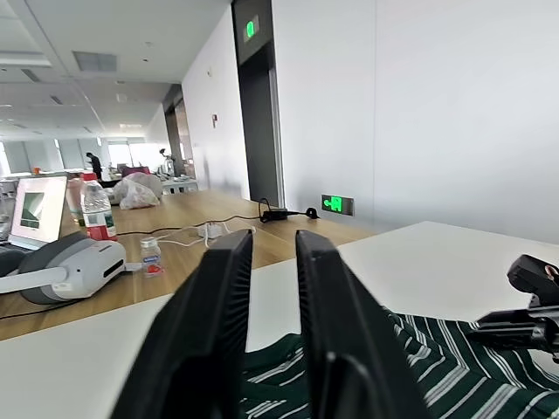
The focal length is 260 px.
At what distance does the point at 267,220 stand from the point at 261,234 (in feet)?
0.527

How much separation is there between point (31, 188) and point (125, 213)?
17.06 inches

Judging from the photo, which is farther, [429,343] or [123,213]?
[123,213]

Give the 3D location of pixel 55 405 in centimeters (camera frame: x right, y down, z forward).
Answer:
(-23.0, 18.4, 26.4)

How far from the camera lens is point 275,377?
287 millimetres

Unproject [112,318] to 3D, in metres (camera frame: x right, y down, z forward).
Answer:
(-0.264, 0.146, 0.414)

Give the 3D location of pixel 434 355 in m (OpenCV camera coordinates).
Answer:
(0.173, 0.148, 0.300)

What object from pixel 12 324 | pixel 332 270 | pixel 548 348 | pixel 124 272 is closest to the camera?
pixel 332 270

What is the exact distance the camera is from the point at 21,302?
470mm

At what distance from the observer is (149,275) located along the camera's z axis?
55.2 cm

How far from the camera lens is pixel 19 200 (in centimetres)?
81.5

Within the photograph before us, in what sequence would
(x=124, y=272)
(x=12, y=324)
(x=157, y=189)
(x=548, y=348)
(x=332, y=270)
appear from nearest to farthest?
(x=332, y=270) < (x=548, y=348) < (x=12, y=324) < (x=124, y=272) < (x=157, y=189)

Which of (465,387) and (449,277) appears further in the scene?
(449,277)

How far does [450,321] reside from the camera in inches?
14.11

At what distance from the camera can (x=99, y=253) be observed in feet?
1.608

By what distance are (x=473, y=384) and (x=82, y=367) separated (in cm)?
43.1

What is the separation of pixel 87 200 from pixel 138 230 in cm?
28.2

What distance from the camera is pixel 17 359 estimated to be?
32.8cm

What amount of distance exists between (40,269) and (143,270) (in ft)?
0.536

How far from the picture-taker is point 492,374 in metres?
0.269

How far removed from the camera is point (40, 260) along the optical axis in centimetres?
43.8

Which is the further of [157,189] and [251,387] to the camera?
[157,189]

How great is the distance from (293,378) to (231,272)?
26.7 centimetres
